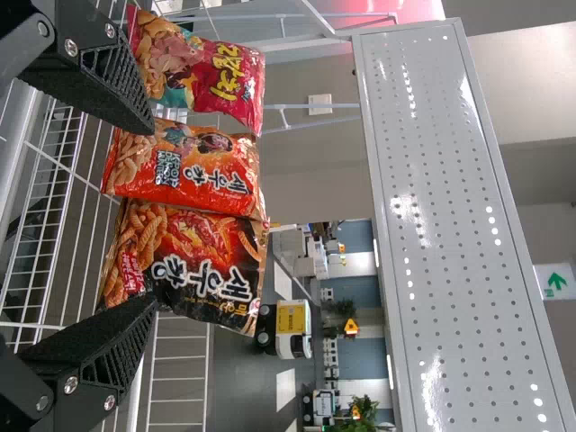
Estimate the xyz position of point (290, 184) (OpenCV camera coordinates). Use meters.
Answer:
(-0.009, -0.158, 1.874)

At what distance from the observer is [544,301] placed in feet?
7.109

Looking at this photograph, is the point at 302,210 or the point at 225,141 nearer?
the point at 225,141

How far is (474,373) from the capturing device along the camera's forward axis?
1.399 feet

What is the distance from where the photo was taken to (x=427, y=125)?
55.5cm

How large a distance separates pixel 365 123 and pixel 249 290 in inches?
12.52

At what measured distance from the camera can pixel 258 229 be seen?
519 millimetres

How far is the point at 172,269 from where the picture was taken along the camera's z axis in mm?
445

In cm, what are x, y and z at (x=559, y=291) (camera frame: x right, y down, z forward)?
(164.9, 47.8, 216.6)

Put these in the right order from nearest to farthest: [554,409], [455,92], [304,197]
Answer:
1. [554,409]
2. [455,92]
3. [304,197]

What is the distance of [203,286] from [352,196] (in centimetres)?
164.8

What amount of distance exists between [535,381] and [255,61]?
0.614m

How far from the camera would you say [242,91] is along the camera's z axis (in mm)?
571

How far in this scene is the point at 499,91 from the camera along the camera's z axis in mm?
1672

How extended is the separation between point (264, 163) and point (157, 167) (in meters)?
1.329

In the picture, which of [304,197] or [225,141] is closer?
[225,141]

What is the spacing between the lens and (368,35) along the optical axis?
0.635m

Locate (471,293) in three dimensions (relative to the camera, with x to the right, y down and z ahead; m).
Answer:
(0.236, 0.105, 0.464)

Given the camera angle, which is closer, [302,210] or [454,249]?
[454,249]

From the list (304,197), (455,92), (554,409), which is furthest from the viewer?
(304,197)

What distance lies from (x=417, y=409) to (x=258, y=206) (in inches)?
13.06

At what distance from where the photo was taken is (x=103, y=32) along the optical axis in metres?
0.110

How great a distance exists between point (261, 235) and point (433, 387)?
29.7 cm
